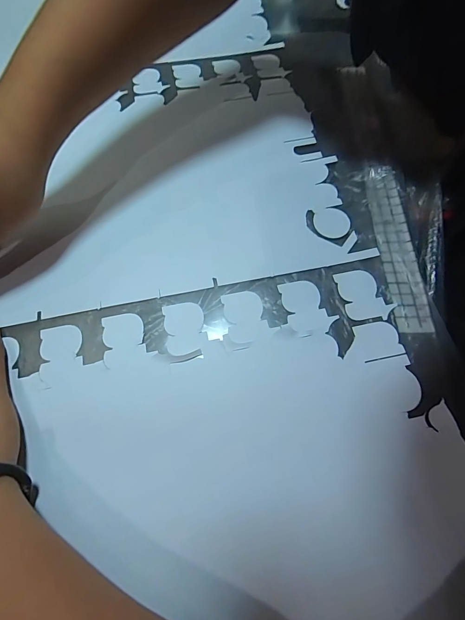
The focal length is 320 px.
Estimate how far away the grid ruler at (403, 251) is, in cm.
27.6
